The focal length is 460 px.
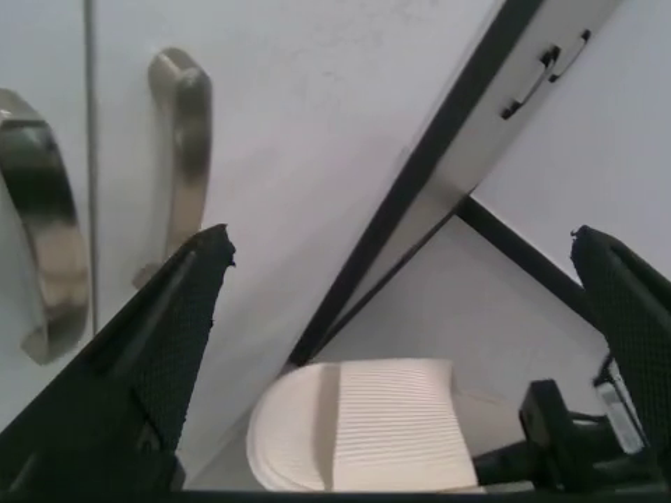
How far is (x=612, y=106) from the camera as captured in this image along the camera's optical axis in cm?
108.4

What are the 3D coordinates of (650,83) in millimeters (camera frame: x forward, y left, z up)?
(1011, -741, 397)

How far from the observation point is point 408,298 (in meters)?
1.16

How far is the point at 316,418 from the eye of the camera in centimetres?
29.2

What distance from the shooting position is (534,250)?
4.122 ft

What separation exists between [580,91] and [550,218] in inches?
13.54

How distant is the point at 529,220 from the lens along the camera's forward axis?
49.94 inches

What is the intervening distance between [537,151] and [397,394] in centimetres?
114.0

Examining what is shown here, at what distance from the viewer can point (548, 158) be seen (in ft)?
4.02

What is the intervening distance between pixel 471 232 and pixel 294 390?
1.16 m

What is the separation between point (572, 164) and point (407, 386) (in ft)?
3.71

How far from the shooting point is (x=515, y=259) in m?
1.28

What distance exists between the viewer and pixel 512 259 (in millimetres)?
1285

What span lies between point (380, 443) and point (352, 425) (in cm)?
2.0

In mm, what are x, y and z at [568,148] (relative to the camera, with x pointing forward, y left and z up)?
(1192, -632, 281)

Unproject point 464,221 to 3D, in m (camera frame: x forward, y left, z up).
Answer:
(1.390, -0.401, 0.095)

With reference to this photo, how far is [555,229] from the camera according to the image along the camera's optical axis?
1.24 metres
